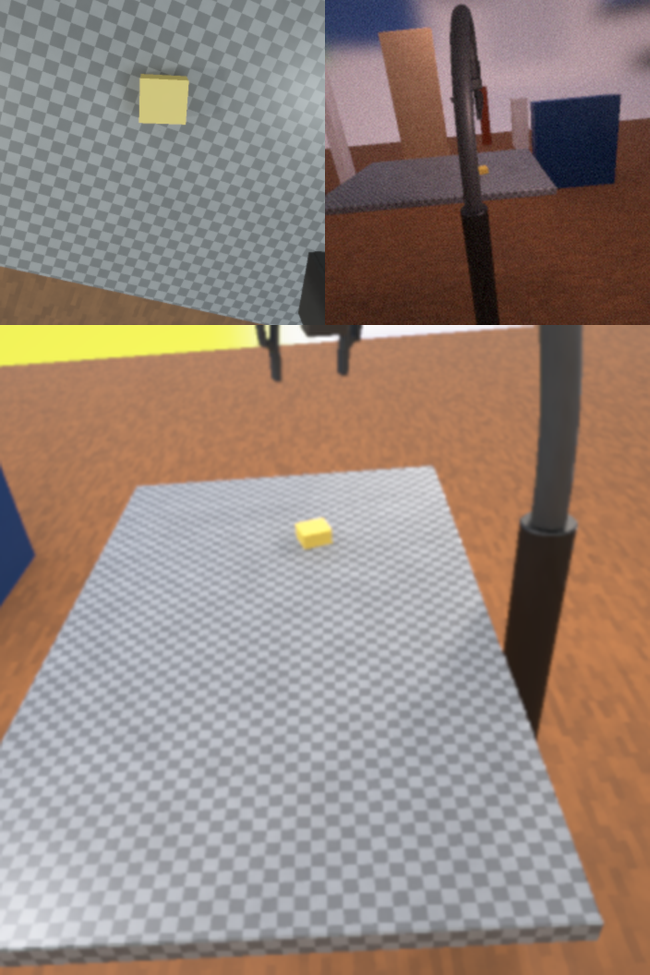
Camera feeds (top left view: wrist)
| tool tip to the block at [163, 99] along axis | 237 millimeters |
